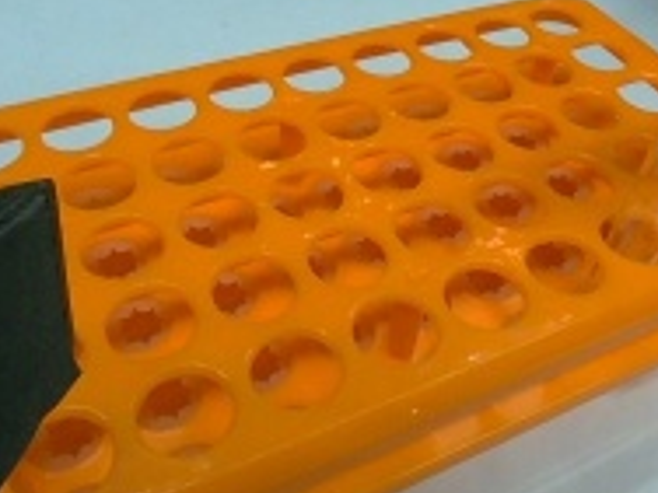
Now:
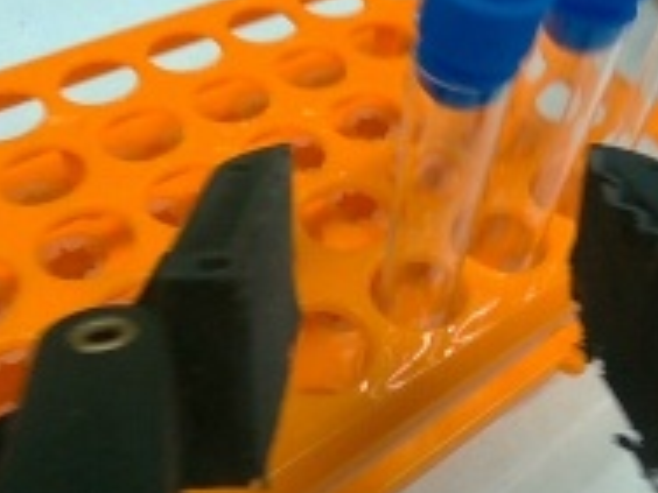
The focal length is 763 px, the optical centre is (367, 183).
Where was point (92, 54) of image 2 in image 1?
[309, 52]
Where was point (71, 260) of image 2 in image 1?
[293, 205]
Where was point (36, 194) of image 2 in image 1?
[265, 154]
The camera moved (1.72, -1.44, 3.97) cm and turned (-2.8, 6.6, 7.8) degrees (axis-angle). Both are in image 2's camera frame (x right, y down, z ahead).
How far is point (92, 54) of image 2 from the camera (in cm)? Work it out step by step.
Match in image 1: (309, 52)
Lens distortion: small
Corrected for the turn = (309, 52) rotated by (2.8, -6.6, -7.8) degrees = (198, 26)
Shift in x = 198 - 92 = 106 px
Pixels from centre = 198 - 367 = -169 px
Depth = (focal length × move right - pixels from centre × move ahead) / shift = (763 × 1.72 - (-169) × 3.97) / 106 = (1312.36 - (-670.93)) / 106 = 1983.29 / 106 = 18.7 cm
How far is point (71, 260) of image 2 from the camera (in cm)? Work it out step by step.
Match in image 1: (293, 205)
Lens distortion: small
Corrected for the turn = (293, 205) rotated by (2.8, -6.6, -7.8) degrees = (204, 184)
Shift in x = 204 - 71 = 133 px
Pixels from centre = 204 - 367 = -163 px
Depth = (focal length × move right - pixels from centre × move ahead) / shift = (763 × 1.72 - (-163) × 3.97) / 133 = (1312.36 - (-647.11)) / 133 = 1959.47 / 133 = 14.7 cm
